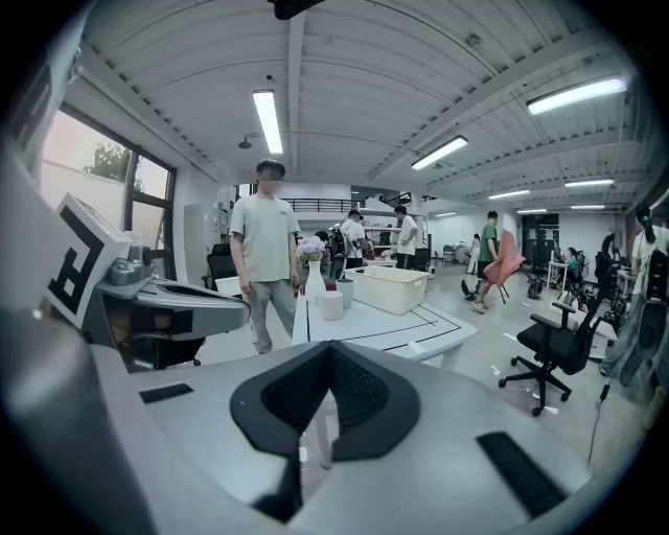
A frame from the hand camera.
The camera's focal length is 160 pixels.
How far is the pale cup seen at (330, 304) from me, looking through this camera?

22.0 in

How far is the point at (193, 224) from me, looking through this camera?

79.9 in

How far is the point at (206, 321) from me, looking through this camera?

4.0 in

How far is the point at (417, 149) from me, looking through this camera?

85.7 in

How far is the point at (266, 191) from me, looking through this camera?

40.9 in

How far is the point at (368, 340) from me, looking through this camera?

17.3 in

